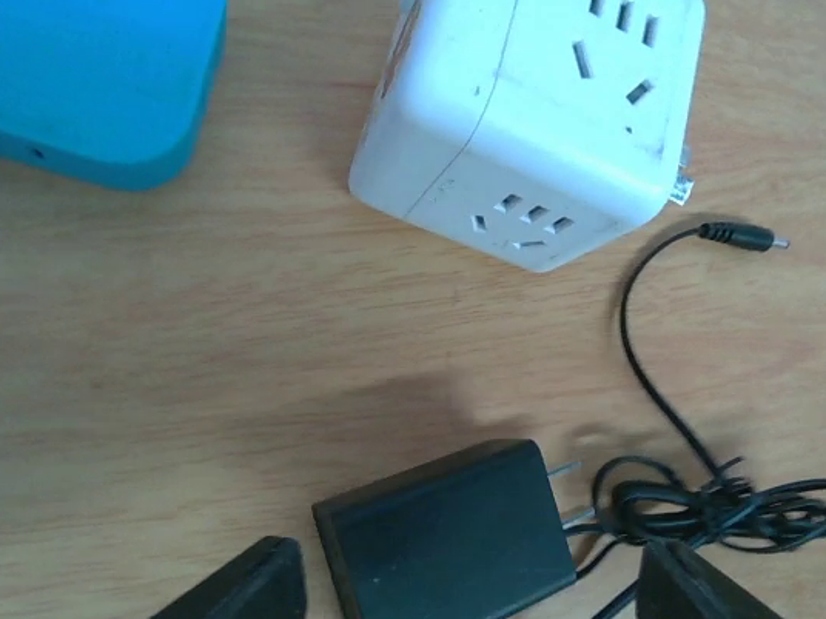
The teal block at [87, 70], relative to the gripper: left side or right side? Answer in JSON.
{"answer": "left"}
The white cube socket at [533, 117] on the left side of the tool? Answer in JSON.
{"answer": false}
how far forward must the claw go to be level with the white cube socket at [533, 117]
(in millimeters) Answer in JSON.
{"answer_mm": 45}
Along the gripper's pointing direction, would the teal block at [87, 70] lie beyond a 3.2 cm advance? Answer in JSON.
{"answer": true}
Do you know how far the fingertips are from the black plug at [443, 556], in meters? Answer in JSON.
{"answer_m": 0.030}
